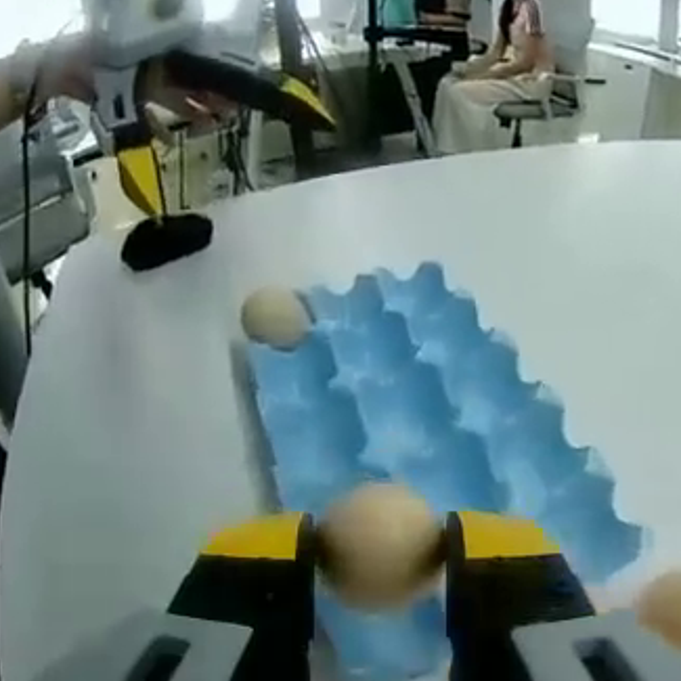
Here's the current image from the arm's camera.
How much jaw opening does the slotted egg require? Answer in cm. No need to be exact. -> Around 4 cm
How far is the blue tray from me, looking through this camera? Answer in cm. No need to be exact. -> Around 22 cm
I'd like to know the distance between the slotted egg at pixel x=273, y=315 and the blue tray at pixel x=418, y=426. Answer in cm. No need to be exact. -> Around 11 cm
